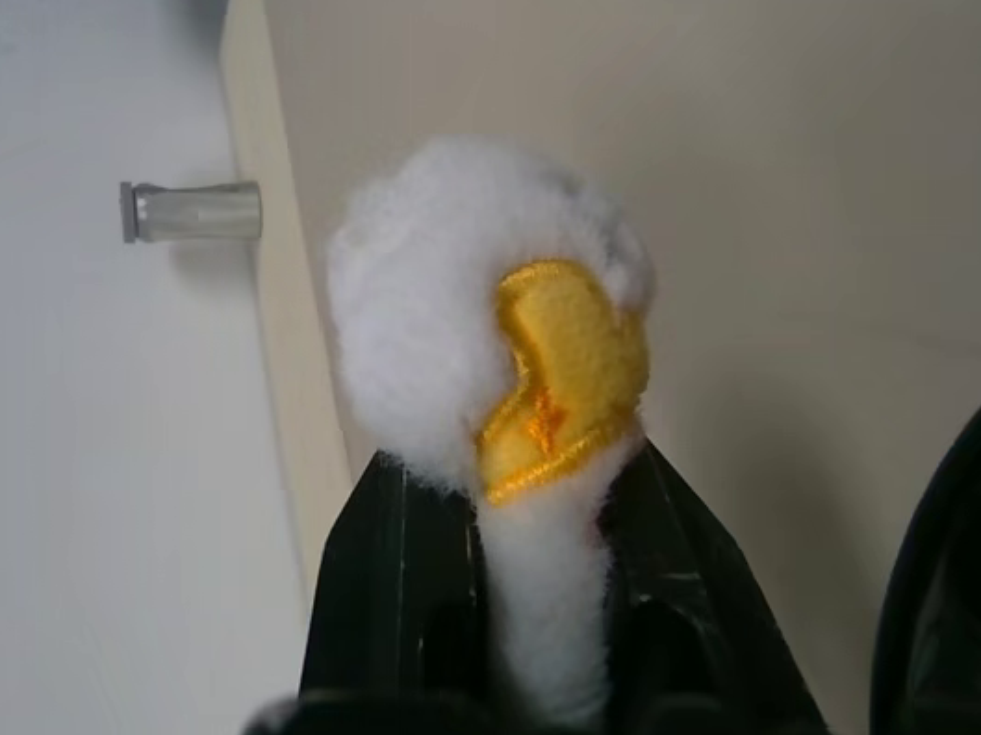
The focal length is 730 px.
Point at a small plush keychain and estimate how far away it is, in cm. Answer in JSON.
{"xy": [490, 284], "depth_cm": 6.6}
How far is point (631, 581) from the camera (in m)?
0.06
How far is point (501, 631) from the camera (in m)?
0.06
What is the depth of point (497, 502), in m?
0.06
